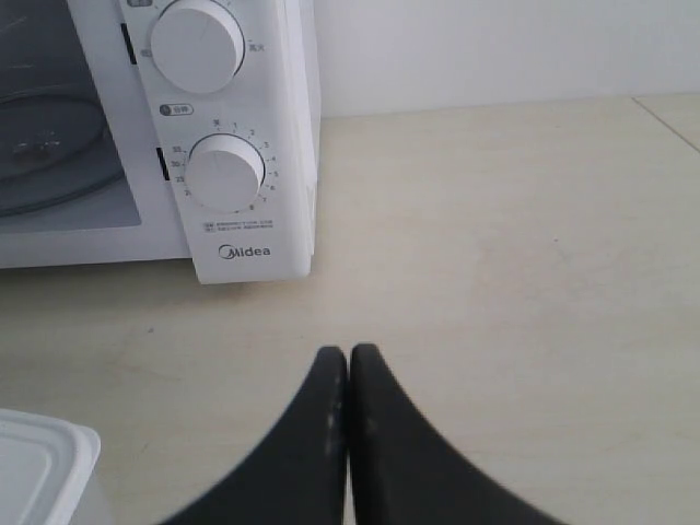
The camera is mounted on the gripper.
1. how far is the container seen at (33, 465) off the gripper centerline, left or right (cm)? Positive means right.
-12.1
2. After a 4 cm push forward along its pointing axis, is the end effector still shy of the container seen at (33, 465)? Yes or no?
yes
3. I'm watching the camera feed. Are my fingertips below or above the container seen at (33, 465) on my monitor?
above
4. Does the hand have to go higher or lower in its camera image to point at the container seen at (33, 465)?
down
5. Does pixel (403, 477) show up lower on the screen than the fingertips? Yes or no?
yes
